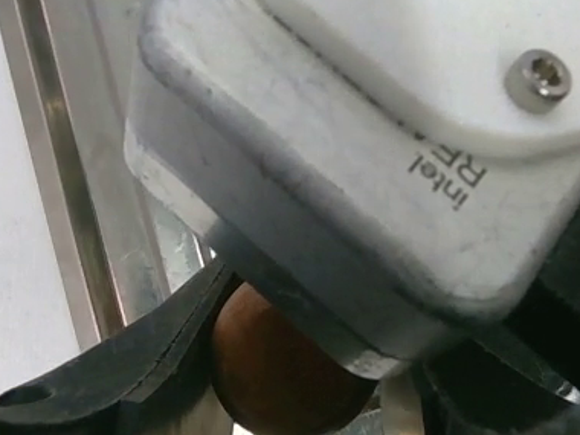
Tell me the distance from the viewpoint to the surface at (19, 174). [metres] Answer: ~0.331 metres
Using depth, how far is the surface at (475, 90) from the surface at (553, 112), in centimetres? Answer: ~0.8 centimetres
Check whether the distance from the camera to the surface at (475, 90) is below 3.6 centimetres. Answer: No
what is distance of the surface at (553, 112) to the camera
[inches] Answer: ~2.4 inches
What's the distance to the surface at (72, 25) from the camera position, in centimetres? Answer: ~33.6 centimetres
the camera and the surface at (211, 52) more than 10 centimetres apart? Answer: No
